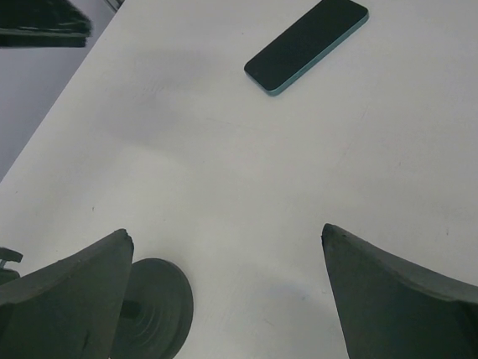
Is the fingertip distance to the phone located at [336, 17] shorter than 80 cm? yes
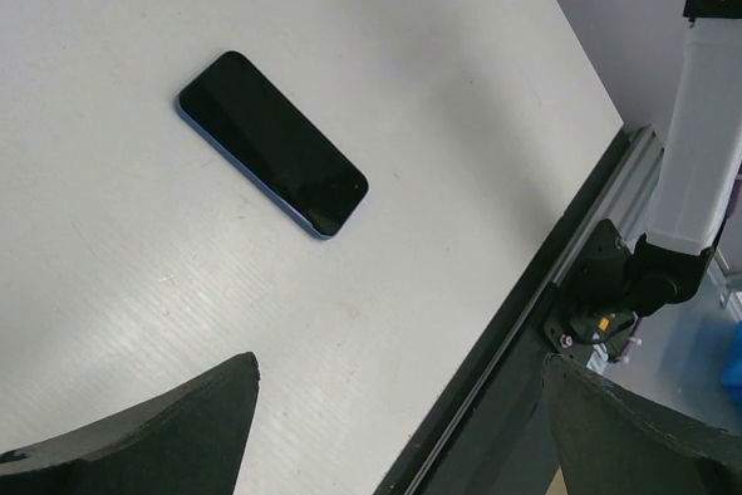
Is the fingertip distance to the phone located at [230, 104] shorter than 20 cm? no
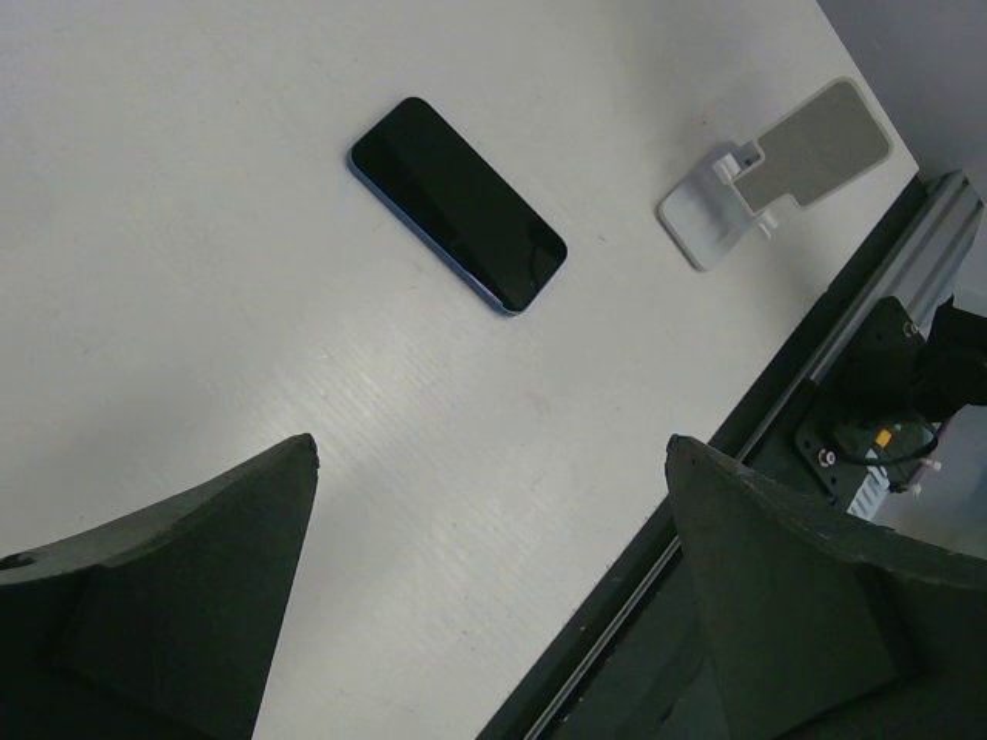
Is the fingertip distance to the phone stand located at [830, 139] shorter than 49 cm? yes
